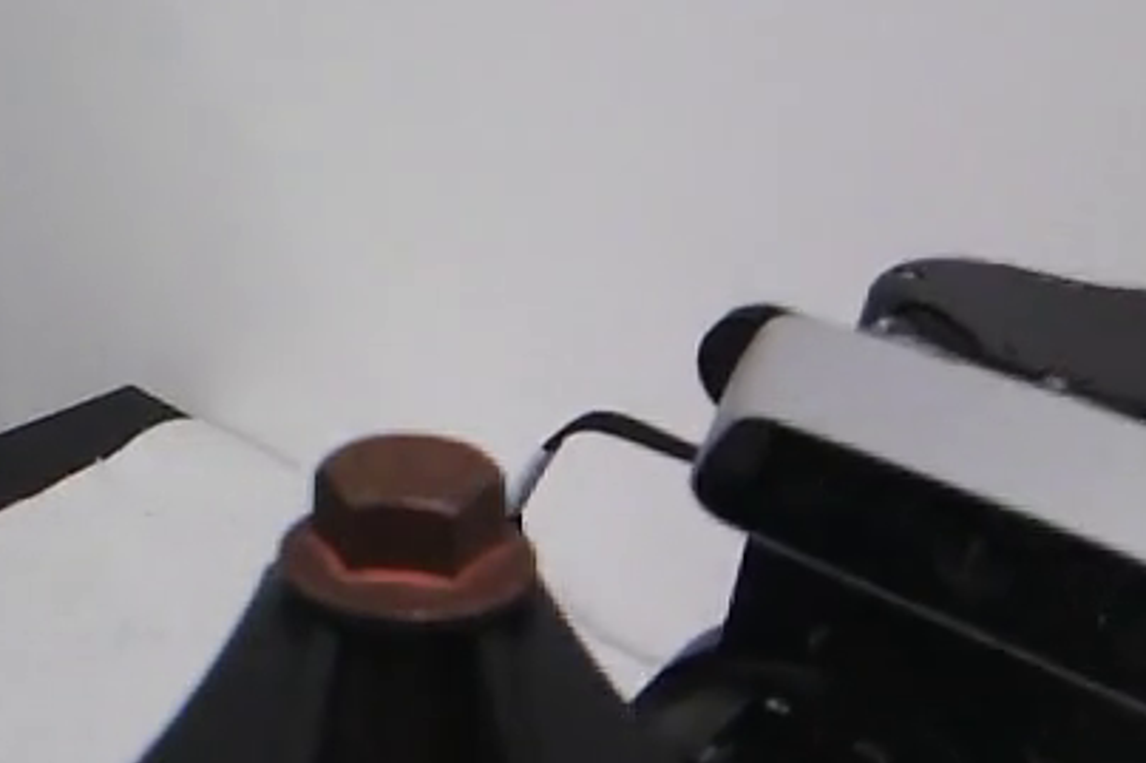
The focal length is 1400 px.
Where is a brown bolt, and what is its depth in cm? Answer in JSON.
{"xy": [409, 543], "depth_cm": 10.4}
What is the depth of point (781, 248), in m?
0.716
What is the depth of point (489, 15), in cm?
77.2
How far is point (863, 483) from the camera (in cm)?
17.5
